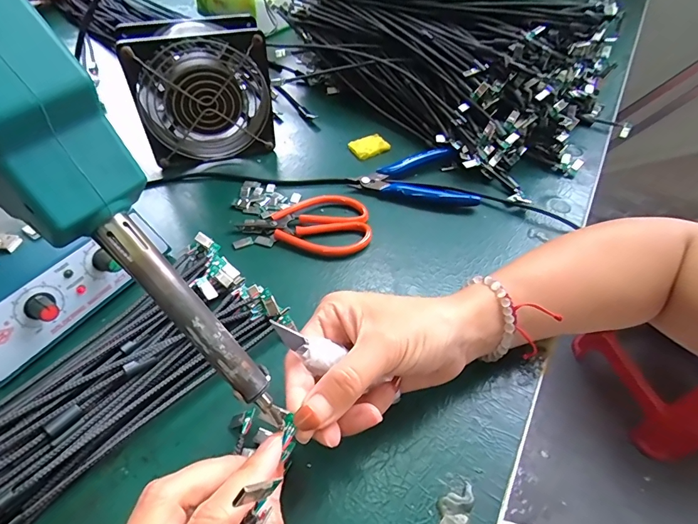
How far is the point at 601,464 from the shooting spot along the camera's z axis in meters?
0.991

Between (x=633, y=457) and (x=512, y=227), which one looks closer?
(x=512, y=227)

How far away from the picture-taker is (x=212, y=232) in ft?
1.169

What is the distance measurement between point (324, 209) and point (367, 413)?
8.78 inches

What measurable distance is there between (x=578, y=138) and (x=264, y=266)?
1.279 feet

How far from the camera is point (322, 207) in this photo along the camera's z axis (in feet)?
1.256

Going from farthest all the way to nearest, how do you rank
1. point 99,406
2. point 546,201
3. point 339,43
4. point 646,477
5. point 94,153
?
1. point 646,477
2. point 339,43
3. point 546,201
4. point 99,406
5. point 94,153

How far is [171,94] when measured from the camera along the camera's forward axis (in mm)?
362

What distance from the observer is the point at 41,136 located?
12.5cm

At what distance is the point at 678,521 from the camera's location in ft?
2.957

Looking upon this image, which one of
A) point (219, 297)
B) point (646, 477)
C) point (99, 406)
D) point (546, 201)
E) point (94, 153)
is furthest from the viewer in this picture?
point (646, 477)

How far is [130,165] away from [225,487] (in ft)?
0.402

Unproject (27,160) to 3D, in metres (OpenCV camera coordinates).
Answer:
(-0.097, -0.030, 0.124)

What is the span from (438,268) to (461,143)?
0.530 feet

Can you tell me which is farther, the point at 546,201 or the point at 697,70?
the point at 697,70

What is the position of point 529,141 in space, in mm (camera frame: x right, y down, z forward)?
(195, -130, 444)

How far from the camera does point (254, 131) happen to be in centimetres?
42.5

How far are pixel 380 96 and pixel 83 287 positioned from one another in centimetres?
36.5

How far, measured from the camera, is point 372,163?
0.432 m

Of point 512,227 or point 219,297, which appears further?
point 512,227

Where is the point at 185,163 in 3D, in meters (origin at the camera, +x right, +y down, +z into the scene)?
(-0.167, -0.101, 0.419)

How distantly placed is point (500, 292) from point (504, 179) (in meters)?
0.206

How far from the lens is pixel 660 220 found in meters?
0.313
